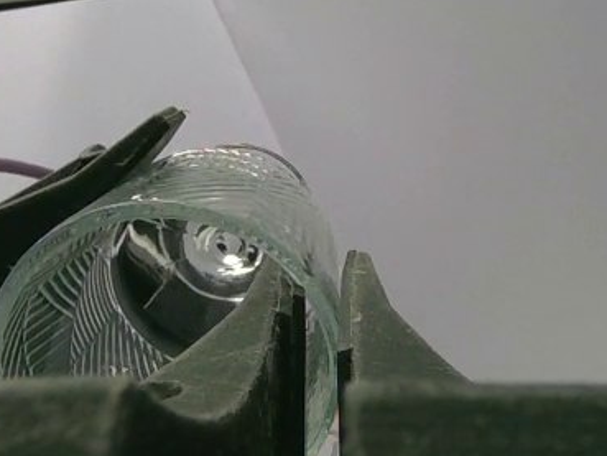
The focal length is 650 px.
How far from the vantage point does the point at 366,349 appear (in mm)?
88

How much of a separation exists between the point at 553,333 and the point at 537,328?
0.071 feet

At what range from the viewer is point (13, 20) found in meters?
0.856

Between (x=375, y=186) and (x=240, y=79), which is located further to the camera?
(x=240, y=79)

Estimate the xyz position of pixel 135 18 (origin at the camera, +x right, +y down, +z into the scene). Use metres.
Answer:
(-0.246, -0.307, 0.947)

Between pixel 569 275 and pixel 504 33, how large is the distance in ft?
0.918

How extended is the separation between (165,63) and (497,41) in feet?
1.666

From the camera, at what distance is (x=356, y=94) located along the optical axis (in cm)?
85.1

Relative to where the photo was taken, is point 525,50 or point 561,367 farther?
point 561,367

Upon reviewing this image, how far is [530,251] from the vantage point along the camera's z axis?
0.740 meters

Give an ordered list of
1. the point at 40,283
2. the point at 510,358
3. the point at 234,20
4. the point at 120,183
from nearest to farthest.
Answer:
the point at 40,283 → the point at 120,183 → the point at 510,358 → the point at 234,20

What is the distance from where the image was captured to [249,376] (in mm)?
80

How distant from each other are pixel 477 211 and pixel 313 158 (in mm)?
297

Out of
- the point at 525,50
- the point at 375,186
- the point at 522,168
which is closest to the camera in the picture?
the point at 525,50

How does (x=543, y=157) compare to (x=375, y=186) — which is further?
(x=375, y=186)

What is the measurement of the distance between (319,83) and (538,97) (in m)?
0.341

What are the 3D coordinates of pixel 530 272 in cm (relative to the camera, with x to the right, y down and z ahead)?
(27.0, 5.3, 75.3)

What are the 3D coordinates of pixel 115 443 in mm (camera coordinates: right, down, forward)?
(-11, 12, 39)

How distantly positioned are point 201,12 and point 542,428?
105.2cm

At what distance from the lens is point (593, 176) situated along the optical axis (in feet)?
2.099

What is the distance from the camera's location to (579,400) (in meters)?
0.033

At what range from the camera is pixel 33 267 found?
168 millimetres

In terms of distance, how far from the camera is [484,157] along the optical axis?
2.407 ft
